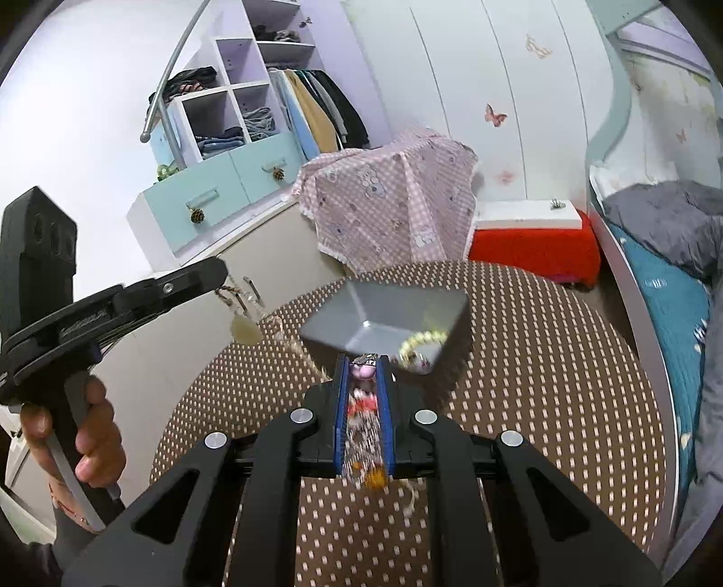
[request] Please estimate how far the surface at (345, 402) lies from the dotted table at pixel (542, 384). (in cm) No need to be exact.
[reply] 20
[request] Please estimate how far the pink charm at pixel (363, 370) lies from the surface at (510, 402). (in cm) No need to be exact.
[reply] 16
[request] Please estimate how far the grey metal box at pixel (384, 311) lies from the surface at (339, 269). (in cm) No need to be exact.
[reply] 98
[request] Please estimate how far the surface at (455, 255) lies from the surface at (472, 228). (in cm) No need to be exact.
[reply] 25
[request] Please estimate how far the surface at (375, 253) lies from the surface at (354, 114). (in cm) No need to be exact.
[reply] 83
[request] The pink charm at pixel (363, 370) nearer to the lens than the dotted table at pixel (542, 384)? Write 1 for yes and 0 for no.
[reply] 1
